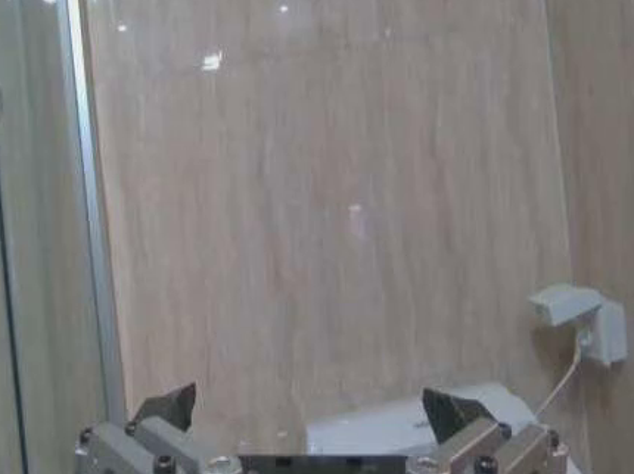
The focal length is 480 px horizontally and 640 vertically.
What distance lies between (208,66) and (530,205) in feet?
2.607

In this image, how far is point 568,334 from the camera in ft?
3.715

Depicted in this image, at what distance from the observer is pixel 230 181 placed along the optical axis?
1.073 metres

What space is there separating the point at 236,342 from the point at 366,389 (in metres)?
0.306

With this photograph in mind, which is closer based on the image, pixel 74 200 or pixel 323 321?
pixel 74 200

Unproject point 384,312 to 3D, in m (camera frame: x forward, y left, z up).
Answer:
(1.111, -0.150, -0.132)

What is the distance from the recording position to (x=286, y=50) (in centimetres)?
109.4

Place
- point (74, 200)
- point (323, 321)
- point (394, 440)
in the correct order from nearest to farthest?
point (394, 440), point (74, 200), point (323, 321)

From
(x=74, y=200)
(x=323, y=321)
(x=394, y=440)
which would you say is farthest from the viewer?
(x=323, y=321)

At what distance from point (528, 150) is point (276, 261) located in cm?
63.7

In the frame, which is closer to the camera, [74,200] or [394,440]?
[394,440]

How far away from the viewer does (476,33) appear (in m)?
1.160

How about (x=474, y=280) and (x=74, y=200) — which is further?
(x=474, y=280)

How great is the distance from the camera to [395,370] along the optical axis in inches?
43.61

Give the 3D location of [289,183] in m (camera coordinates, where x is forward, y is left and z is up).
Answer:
(1.090, 0.067, 0.091)

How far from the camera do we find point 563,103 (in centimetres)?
115.7

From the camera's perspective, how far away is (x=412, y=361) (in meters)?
1.115

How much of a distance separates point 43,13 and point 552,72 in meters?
1.151

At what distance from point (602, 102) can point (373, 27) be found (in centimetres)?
50.1

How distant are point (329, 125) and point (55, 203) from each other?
0.586m

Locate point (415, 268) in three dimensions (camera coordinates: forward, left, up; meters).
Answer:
(1.127, -0.223, -0.056)

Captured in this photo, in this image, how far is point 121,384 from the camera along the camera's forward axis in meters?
1.026

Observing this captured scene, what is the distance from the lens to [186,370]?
1.037 meters
